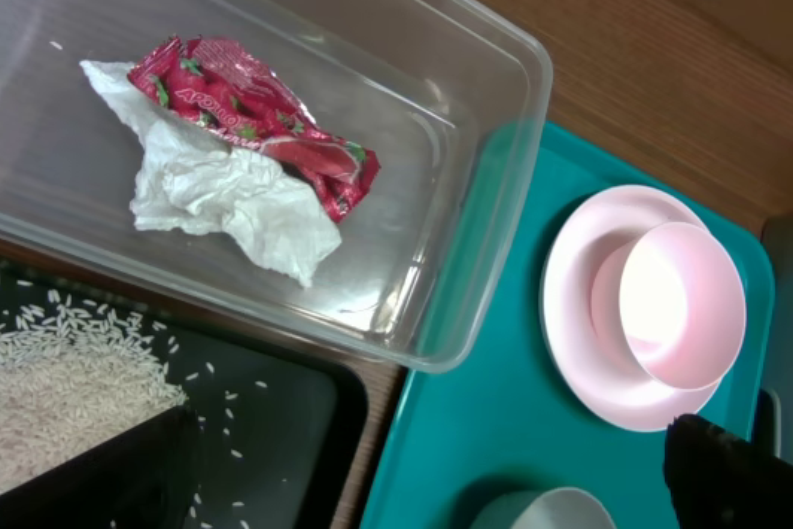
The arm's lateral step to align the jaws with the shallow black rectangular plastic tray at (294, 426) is 8.5 cm left.
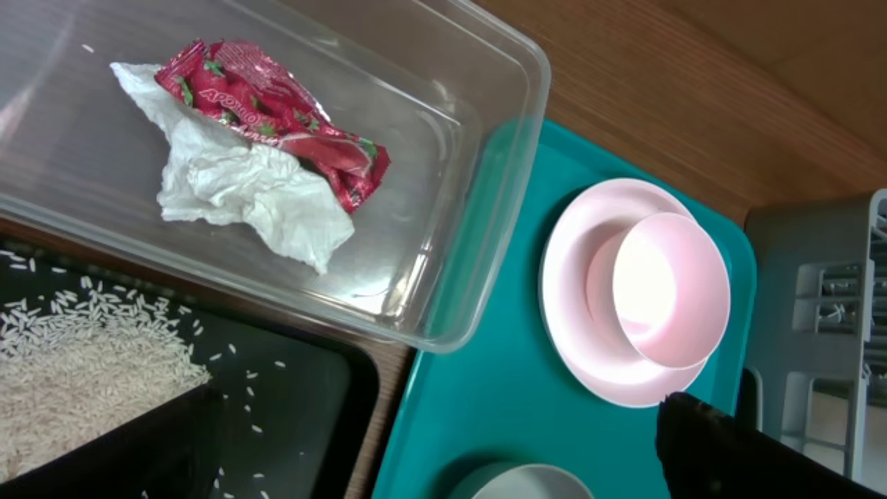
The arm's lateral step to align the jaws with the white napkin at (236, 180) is 11.8 cm left.
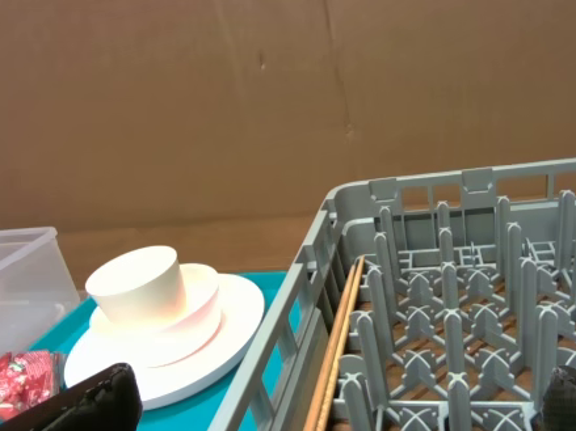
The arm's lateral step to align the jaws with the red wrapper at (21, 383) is 28.5 cm left.
